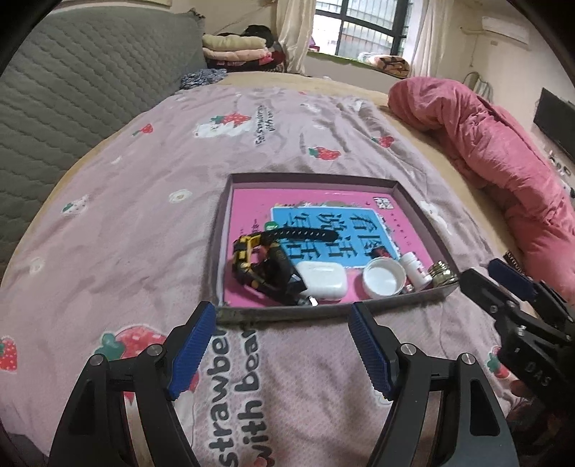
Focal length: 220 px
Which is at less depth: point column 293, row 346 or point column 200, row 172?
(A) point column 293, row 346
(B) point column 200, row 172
A
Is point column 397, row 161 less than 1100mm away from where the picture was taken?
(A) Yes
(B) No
A
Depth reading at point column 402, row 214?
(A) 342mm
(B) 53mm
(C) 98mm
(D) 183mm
A
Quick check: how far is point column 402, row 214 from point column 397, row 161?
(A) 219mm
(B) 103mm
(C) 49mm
A
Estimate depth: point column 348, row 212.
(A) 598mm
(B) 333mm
B
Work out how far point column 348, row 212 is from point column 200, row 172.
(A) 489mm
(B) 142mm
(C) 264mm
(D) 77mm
C
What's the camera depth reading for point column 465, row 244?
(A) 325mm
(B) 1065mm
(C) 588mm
A
